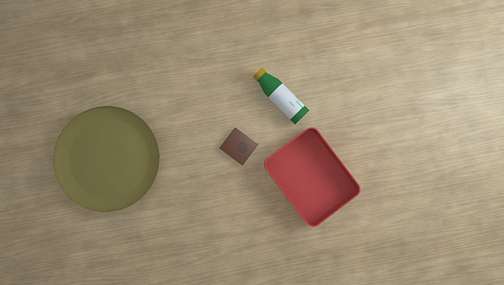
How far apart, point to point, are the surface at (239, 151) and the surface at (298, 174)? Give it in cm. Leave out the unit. 13.8
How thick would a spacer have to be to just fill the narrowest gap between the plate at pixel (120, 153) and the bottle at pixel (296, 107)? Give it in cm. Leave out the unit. 24.9
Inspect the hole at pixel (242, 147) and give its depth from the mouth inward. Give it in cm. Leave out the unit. 0.8
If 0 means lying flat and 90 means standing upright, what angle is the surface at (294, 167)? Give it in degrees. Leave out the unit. 0
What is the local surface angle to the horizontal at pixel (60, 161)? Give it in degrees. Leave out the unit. 26
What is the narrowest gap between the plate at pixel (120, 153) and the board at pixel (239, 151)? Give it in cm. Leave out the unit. 12.9
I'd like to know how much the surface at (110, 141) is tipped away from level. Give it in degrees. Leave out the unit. 0
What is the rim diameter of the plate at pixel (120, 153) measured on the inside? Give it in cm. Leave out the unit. 22.8
